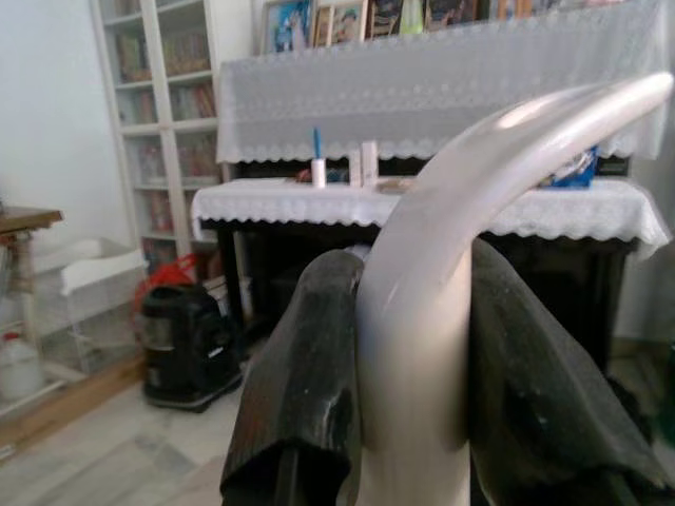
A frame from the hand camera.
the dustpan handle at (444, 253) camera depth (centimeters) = 6.2
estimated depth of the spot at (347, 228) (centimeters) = 124.6
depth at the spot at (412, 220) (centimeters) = 6.8
